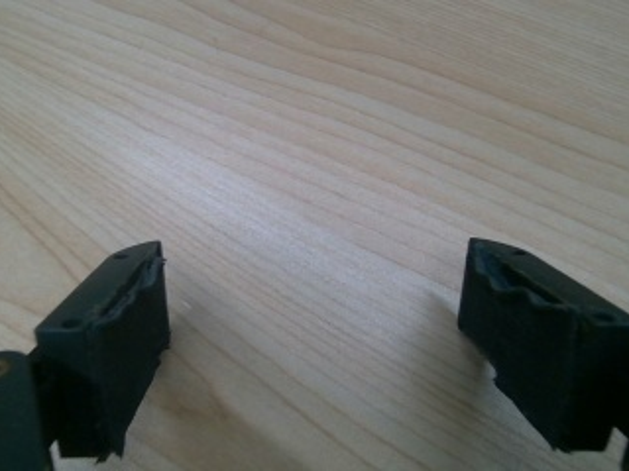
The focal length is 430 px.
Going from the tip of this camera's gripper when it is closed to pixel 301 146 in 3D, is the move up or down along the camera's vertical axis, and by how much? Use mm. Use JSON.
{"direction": "up", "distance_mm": 35}

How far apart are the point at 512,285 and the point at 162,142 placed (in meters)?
0.105

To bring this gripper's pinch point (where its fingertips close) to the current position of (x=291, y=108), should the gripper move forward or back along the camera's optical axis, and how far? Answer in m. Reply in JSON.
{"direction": "forward", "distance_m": 0.030}

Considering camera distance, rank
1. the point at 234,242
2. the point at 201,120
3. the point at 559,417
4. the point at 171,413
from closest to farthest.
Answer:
the point at 559,417 → the point at 171,413 → the point at 234,242 → the point at 201,120

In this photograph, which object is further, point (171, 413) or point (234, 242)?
point (234, 242)

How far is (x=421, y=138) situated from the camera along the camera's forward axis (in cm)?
14.0

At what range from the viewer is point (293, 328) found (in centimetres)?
10.5

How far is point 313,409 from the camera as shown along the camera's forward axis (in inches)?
3.77

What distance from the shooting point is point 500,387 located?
0.263 ft

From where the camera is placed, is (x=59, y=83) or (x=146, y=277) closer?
(x=146, y=277)

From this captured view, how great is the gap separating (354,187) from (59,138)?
94mm

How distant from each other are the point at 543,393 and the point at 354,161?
0.082m

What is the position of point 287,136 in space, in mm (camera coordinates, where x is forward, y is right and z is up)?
(136, -9, 32)

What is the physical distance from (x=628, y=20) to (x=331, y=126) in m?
0.132

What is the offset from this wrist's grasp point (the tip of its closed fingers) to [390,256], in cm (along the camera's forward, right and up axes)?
(0.4, 2.1, 0.1)

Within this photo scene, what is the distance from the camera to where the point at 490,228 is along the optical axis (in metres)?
0.125

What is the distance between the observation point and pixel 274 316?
0.106 meters

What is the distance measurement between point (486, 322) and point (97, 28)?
0.168 m

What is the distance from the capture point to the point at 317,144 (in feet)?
0.444

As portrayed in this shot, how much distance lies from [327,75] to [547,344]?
0.116 metres

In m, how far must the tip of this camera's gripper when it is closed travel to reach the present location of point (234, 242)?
0.022

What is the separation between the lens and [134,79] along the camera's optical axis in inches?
5.69

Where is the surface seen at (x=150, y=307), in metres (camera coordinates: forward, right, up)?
(0.076, -0.030, -0.013)

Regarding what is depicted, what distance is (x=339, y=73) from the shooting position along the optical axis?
0.153m

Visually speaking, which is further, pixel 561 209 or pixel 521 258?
pixel 561 209

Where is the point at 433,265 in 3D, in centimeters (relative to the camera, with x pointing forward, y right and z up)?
(11.7, 3.1, -0.8)

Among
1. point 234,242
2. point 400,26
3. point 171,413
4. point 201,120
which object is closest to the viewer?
point 171,413
